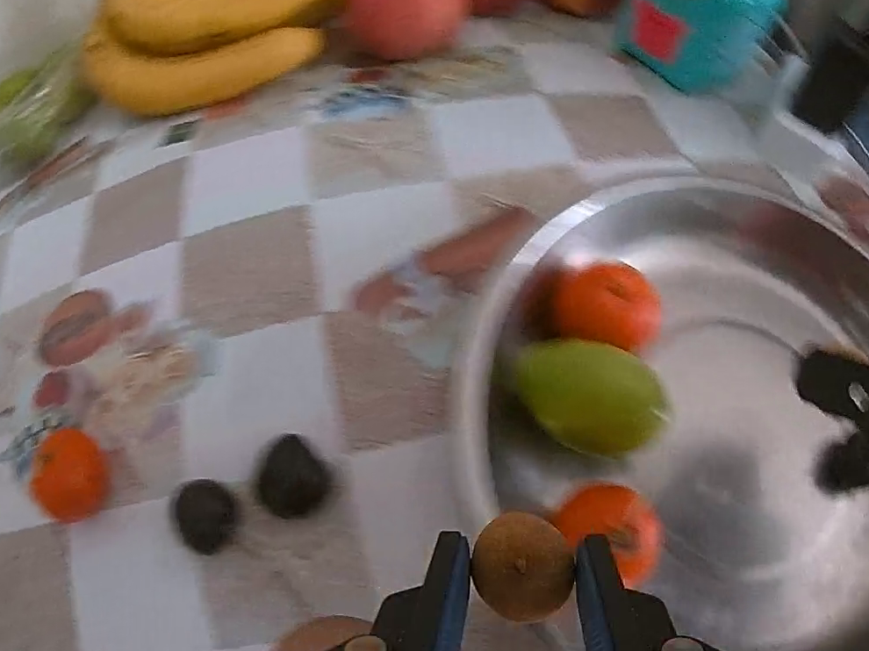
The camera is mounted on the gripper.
Which way would a fan aimed from the small round dark-brown fruit at [523, 562] at the small dark round fruit at [201, 511] push the air, right or left as seen by the camera? Answer in JSON.
=> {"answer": "left"}
If the orange at [69, 483] is dragged toward the small dark round fruit at [201, 511], which side of the orange at [69, 483] leads, left or right? Answer in JSON.
=> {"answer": "right"}
Suppose a robot drags the orange at [69, 483] a little to the left. Relative to the image, is that toward the centre or away from the centre? Answer in JSON.
=> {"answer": "away from the centre"}
